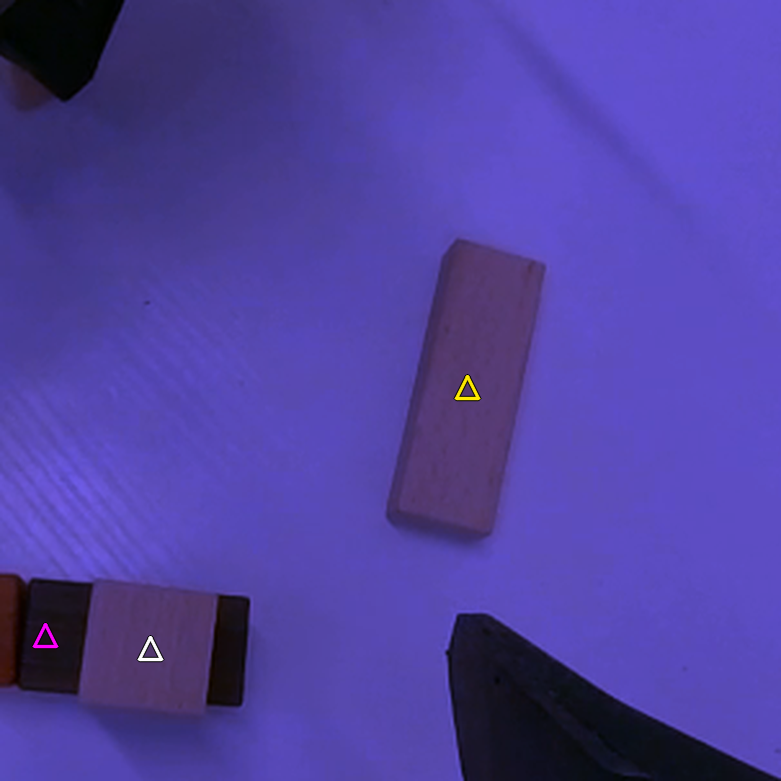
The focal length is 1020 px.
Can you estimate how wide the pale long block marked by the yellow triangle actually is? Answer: 32 mm
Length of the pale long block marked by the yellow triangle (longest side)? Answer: 90 mm
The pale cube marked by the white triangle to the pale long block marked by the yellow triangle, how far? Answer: 131 mm
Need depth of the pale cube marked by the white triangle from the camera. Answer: 239 mm
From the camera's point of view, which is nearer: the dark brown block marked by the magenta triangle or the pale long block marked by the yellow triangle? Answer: the dark brown block
